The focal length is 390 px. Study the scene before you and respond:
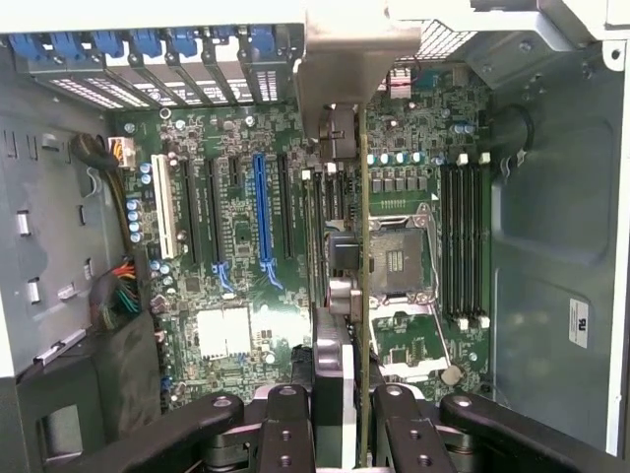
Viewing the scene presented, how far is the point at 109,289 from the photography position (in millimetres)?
279

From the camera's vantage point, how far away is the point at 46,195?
23.3 cm

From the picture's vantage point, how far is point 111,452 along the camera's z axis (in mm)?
78

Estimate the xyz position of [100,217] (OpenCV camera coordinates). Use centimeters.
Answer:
(-16.6, -1.8, 29.9)

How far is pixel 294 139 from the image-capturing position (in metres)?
0.33

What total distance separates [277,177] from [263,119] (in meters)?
0.05

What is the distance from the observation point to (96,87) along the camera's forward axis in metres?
0.25

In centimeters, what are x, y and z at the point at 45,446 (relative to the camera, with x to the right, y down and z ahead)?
(-14.9, 11.4, 21.2)

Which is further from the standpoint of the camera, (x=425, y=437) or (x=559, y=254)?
(x=559, y=254)

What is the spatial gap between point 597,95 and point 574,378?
177 mm

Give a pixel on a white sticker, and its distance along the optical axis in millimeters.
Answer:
(578,323), 246 millimeters

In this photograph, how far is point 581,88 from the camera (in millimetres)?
227

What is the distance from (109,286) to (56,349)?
6.2cm

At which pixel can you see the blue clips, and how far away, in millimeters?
(147, 44), 204 millimeters

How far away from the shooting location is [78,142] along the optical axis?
26.1 cm

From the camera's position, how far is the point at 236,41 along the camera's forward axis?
217mm

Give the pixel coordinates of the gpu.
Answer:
[342,296]

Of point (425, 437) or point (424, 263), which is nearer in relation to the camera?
point (425, 437)

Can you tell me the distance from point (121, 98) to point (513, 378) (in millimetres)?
388

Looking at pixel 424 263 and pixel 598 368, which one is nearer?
pixel 598 368
